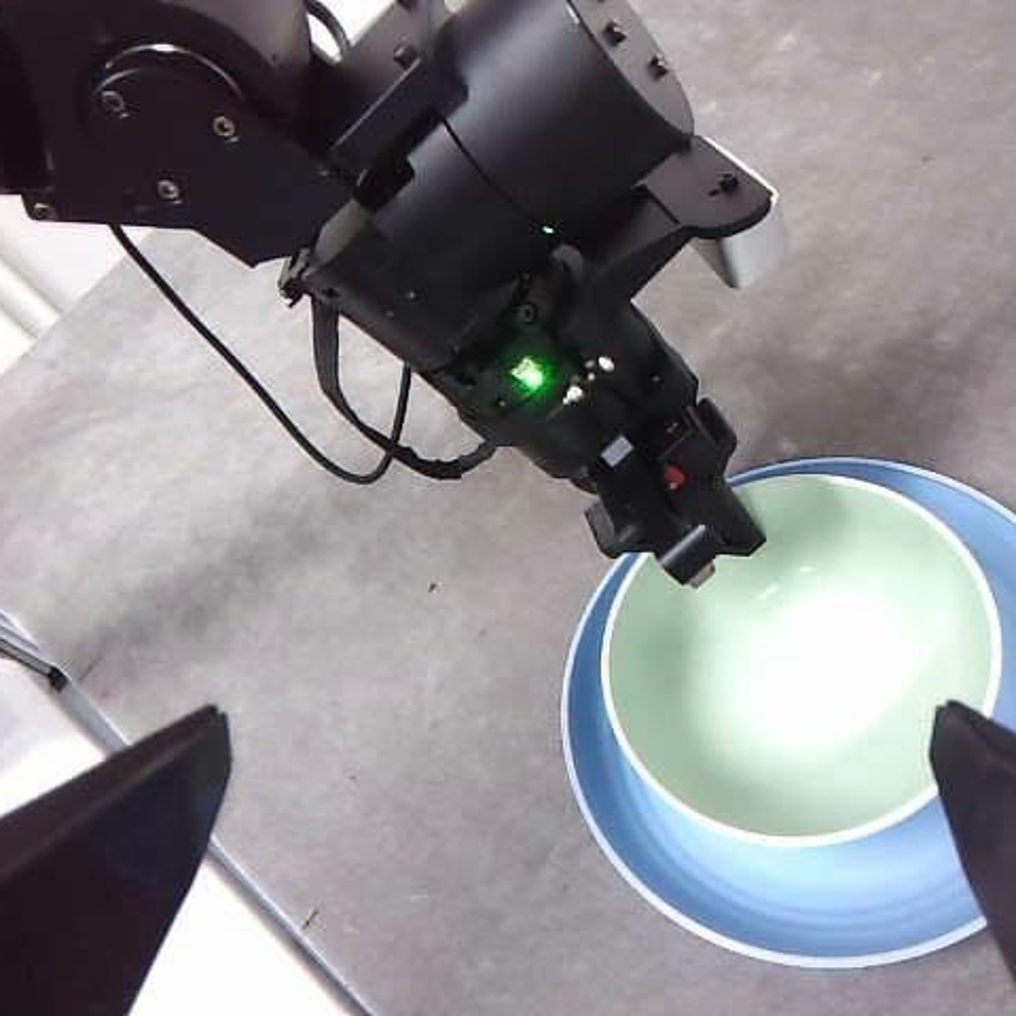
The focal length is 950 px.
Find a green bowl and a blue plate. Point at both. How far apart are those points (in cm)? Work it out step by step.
Green bowl: at (777, 688), depth ≈ 38.4 cm
Blue plate: at (885, 898), depth ≈ 32.7 cm
Difference across the image ≈ 6.5 cm
Depth difference = 38.4 - 32.7 = 5.7 cm
Total distance = sqrt(difference across the image^2 + depth difference^2) = sqrt(6.5^2 + 5.7^2) = 8.6 cm
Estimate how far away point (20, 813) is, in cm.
9.3
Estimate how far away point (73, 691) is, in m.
0.542
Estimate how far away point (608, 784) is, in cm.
37.4
